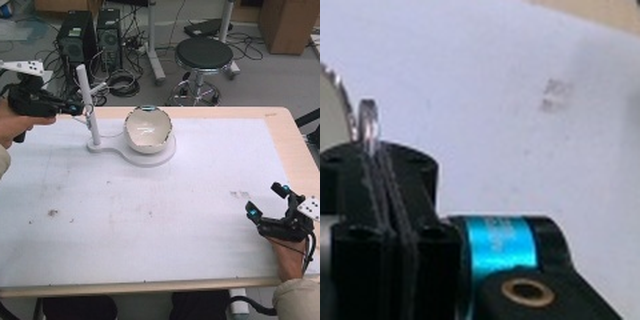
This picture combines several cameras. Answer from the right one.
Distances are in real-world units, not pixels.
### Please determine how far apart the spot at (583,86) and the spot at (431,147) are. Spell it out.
Seventeen centimetres

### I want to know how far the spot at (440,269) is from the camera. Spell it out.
Eight centimetres

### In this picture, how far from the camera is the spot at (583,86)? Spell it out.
Fifty-six centimetres

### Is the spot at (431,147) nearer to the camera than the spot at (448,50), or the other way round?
The spot at (431,147)

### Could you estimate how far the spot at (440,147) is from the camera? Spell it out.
Forty-five centimetres

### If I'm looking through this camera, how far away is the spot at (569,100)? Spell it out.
Fifty-four centimetres

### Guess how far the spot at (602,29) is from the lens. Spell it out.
Sixty-four centimetres

